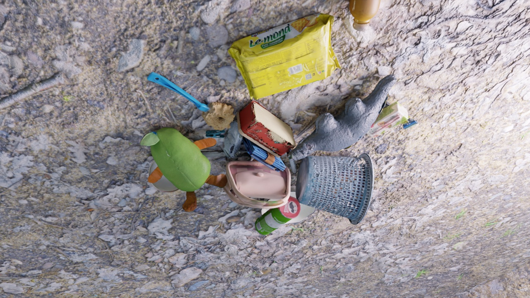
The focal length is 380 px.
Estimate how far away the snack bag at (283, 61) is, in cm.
89.7
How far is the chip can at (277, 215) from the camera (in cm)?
123.4
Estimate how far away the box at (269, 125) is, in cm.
103.6
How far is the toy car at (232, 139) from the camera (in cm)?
106.5
